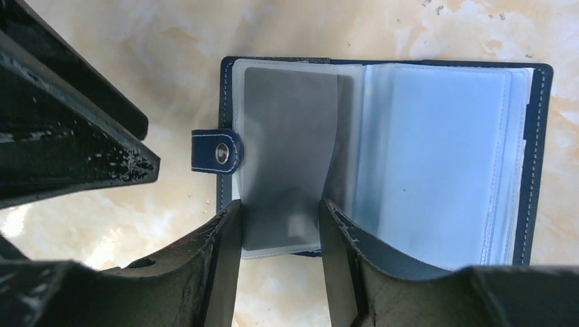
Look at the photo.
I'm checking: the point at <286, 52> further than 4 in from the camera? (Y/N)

Y.

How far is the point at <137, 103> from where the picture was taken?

6.8 in.

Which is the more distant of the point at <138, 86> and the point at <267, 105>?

The point at <138, 86>.

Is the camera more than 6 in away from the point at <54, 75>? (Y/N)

N.

